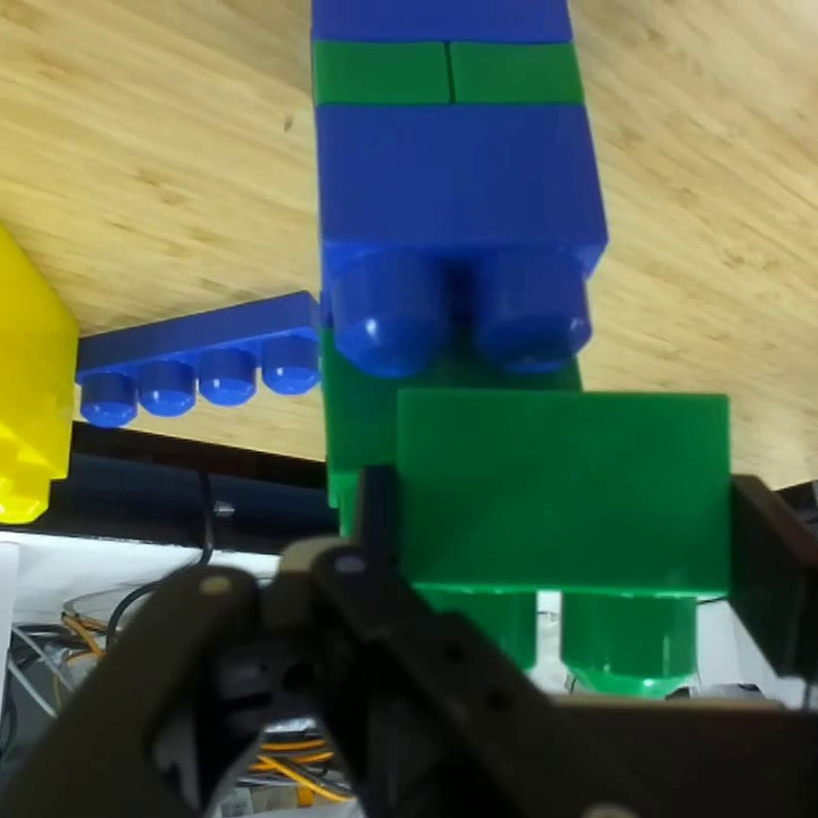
- object length the thick green block at (565, 484): 6.0 cm.
- true width of the blue brick at (464, 225): 6.3 cm.
- width (the thick green block at (565, 484)): 3.6 cm.
- farther from camera (the blue brick at (464, 225) vs the four-studded blue block at (145, 365)): The four-studded blue block.
